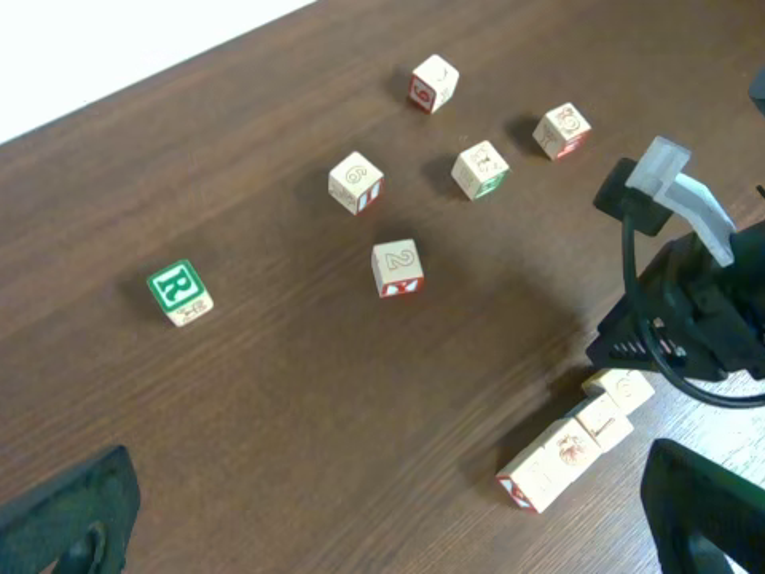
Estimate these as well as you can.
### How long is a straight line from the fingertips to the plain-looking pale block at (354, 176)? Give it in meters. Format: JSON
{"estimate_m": 0.325}

